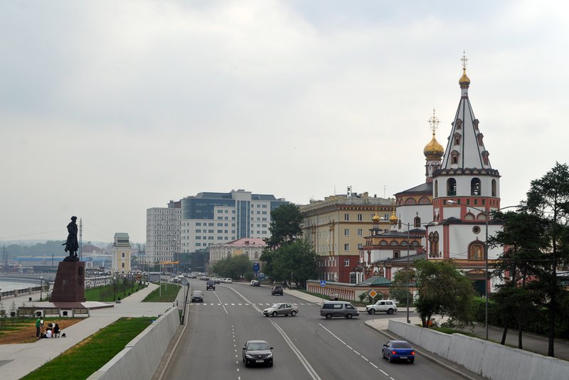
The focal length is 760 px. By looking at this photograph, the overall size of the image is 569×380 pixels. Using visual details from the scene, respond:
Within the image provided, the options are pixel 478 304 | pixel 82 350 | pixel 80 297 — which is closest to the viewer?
pixel 82 350

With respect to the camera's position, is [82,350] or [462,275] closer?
[82,350]

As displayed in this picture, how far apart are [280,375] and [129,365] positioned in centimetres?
814

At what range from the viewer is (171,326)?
48.9 meters

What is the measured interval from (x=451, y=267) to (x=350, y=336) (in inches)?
338

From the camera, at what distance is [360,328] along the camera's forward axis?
57.9m

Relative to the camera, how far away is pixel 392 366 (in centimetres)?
3662

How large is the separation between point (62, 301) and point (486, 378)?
47.1 meters

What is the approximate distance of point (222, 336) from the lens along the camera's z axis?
165ft

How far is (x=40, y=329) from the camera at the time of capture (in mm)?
50438

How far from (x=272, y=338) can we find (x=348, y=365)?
1330cm

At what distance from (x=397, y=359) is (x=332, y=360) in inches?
127

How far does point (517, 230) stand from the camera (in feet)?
133

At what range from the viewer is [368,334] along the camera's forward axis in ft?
173

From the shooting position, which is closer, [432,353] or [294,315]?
[432,353]

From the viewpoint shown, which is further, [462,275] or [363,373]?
[462,275]

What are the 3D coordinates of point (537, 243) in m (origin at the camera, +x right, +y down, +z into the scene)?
(13.32, 2.79, 40.03)

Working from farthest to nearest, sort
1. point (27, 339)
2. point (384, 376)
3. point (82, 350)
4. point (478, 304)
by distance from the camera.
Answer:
point (478, 304), point (27, 339), point (82, 350), point (384, 376)

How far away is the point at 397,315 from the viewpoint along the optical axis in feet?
239

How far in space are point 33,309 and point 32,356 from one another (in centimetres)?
3003

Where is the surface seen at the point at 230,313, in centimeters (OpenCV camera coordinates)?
(-510, 1171, 7212)

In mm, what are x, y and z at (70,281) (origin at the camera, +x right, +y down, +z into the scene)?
(-19950, 8503, 70688)

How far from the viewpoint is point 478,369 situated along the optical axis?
1346 inches
